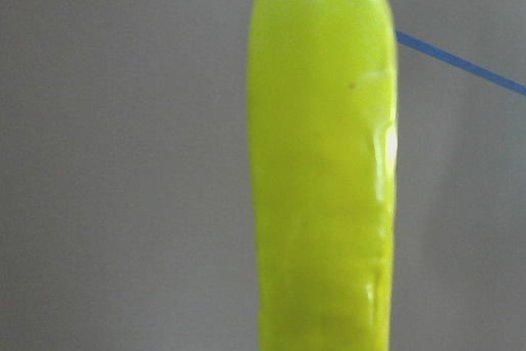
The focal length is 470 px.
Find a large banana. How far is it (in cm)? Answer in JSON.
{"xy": [321, 56], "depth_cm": 11.9}
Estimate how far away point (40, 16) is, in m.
0.281
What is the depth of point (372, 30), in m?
0.121
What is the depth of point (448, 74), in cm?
45.3
